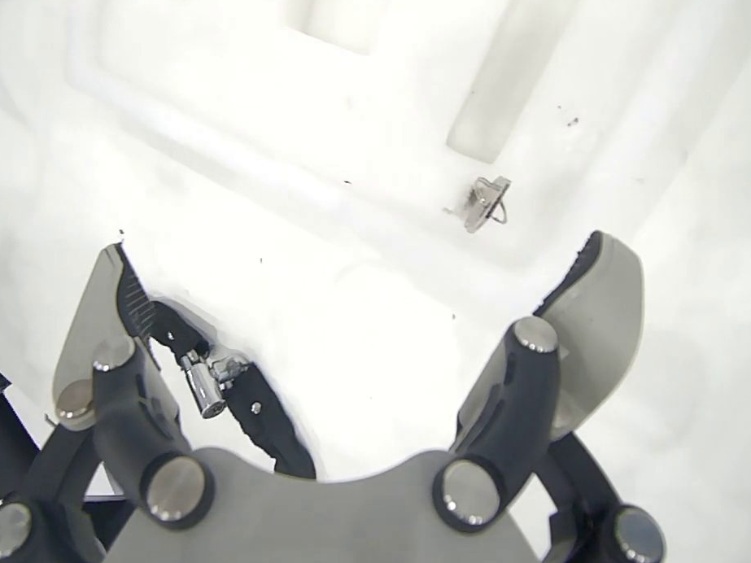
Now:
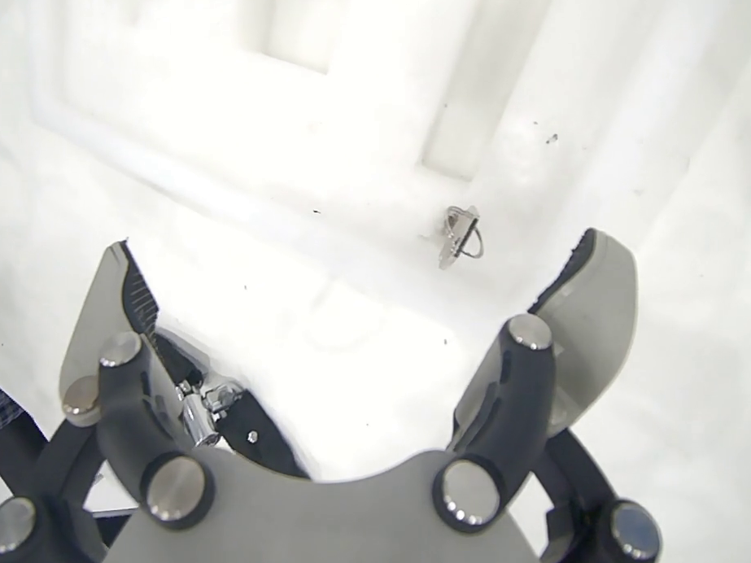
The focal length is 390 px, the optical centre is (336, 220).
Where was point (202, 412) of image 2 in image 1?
[209, 381]
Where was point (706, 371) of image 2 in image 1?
[693, 351]
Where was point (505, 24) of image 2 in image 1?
[536, 20]
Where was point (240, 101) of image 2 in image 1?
[280, 75]
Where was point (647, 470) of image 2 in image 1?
[634, 447]
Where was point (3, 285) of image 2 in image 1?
[3, 254]
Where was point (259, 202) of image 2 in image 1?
[291, 171]
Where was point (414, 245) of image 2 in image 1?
[438, 217]
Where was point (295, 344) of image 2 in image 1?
[305, 318]
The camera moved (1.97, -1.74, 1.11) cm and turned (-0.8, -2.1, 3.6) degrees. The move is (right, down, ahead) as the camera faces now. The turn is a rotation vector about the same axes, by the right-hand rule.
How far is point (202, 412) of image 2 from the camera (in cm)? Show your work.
Same point in image 1: (209, 381)
Lens distortion: small
With the camera's turn undone = (209, 381) rotated by (0.8, 2.1, -3.6) degrees = (235, 380)
Parallax in x = 235 - 202 = 33 px
Pixels from centre = 235 - 336 = -101 px
Depth = (focal length * move right - pixels from centre * move ahead) / parallax = (390 * 1.97 - (-101) * 1.11) / 33 = (768.3 - (-112.11)) / 33 = 880.41 / 33 = 26.7 cm
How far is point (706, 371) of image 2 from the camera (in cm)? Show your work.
Same point in image 1: (693, 351)
Lens distortion: too large to triangulate
Depth ≈ 16.1 cm
